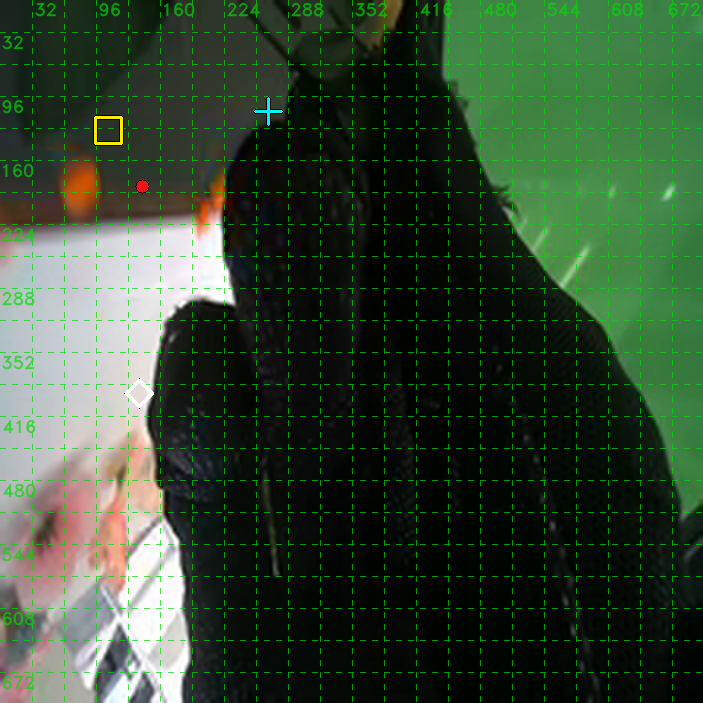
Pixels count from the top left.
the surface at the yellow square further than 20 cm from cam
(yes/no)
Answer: no
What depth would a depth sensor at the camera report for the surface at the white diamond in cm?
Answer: 25.0 cm
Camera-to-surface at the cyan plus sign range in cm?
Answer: 21.4 cm
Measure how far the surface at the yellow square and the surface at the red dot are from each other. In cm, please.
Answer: 2.8 cm
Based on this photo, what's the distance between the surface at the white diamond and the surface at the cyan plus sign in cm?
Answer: 14.5 cm
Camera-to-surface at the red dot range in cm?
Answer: 16.1 cm
